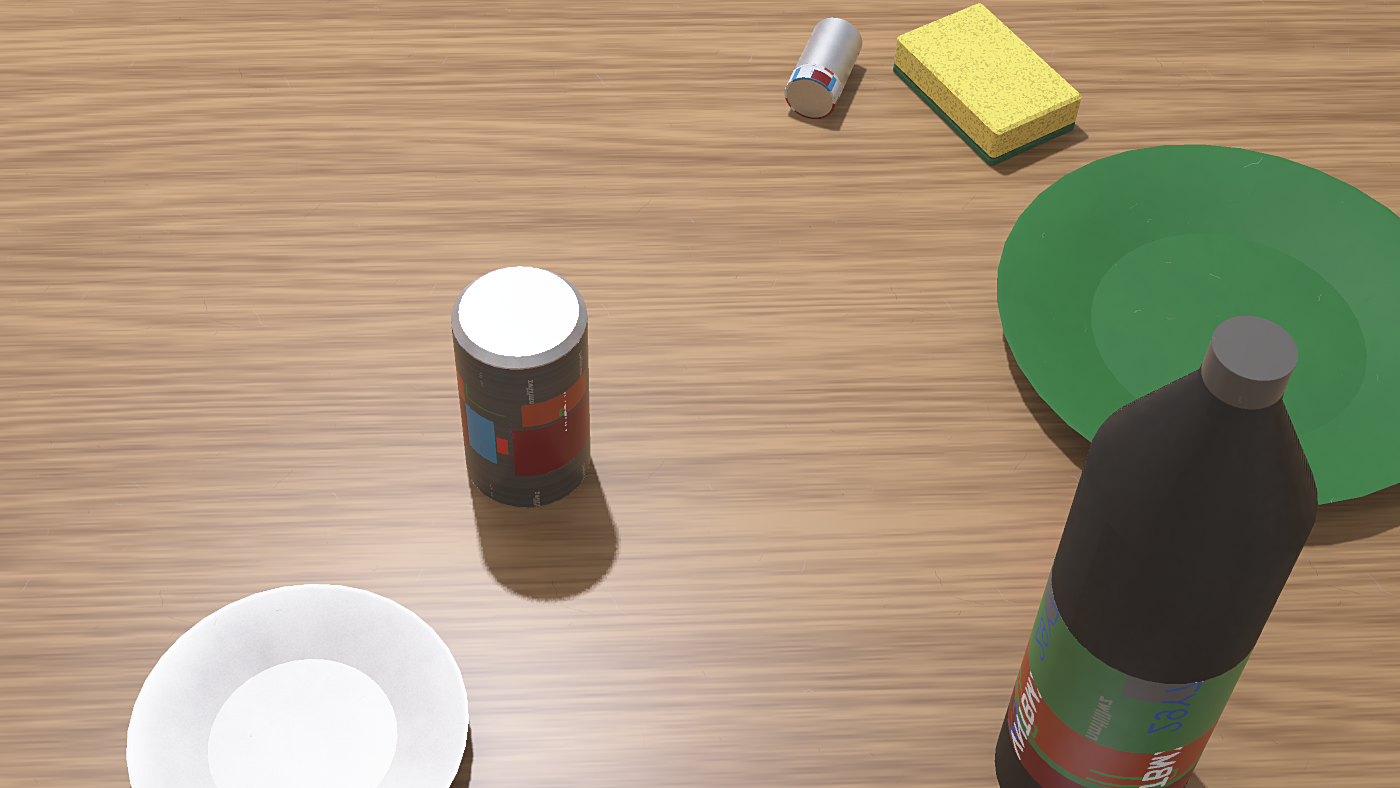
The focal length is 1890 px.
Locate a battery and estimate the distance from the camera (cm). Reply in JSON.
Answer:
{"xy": [823, 68], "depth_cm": 116.9}

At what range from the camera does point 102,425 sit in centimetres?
101.8

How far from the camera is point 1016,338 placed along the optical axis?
104.9cm

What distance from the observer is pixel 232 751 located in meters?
0.89

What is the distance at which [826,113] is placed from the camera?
117.9 cm

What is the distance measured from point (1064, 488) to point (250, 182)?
51.2 centimetres

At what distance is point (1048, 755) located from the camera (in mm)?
836

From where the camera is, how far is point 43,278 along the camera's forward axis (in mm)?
1083

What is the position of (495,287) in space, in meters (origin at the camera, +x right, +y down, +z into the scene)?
(-0.100, -0.052, 0.926)

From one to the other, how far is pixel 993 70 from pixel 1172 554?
1.788 ft

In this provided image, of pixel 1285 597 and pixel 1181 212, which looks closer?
pixel 1285 597

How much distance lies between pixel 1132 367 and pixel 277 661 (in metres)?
0.49

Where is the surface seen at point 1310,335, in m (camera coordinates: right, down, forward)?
(0.348, -0.033, 1.081)

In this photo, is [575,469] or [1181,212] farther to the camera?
[1181,212]

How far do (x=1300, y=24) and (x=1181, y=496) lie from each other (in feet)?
2.21

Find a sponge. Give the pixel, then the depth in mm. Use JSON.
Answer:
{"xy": [986, 84], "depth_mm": 1169}

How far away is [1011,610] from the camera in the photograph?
962 mm

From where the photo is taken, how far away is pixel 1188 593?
70.9 cm

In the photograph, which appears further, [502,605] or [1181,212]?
[1181,212]
